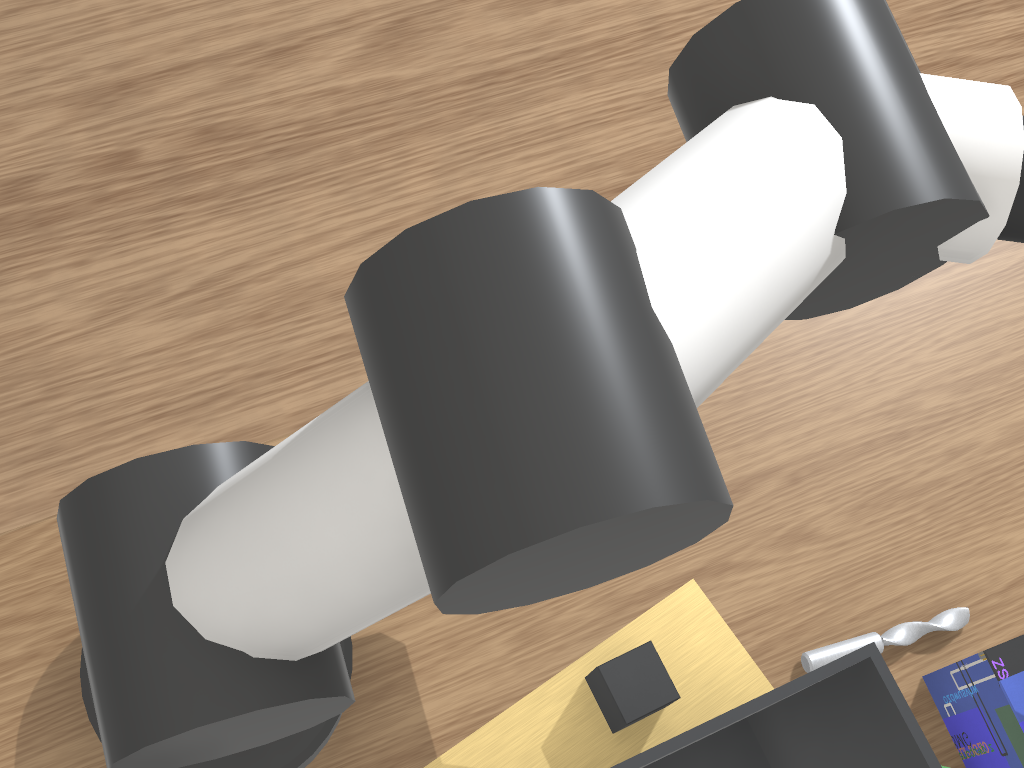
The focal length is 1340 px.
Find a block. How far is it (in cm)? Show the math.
Position in the image: (632, 686)
Edge pixels: (598, 703), (665, 670)
Size in pixels = sqrt((665 - 598)**2 + (703 - 670)**2) = 75 px
Physical size ~ 3.9 cm
Depth = focal length * physical size / size in pixels = 1340 * 3.9 / 75 = 69.7 cm
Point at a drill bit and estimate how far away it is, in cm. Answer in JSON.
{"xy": [890, 637], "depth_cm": 72.9}
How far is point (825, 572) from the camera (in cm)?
74.8
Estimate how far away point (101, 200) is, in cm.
167.7
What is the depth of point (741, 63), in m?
0.532
